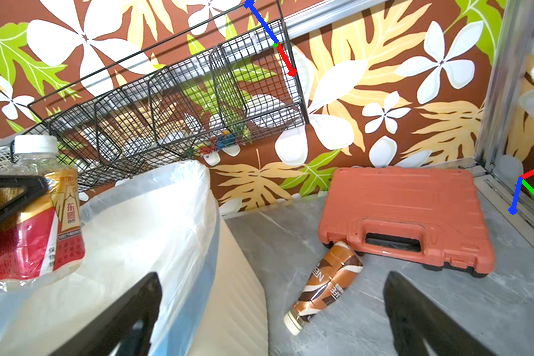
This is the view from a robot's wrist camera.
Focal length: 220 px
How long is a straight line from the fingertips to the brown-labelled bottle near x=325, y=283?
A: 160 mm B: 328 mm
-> B
